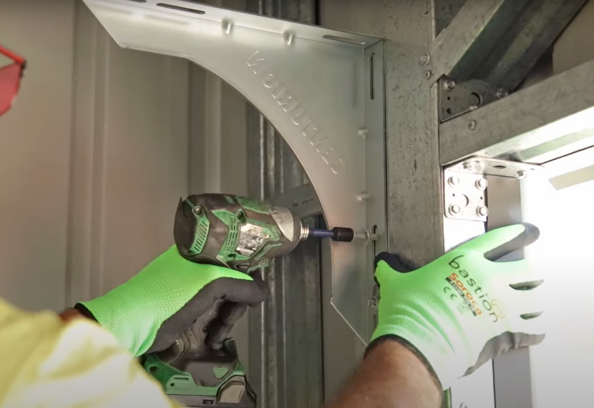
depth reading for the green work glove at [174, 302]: 938 mm
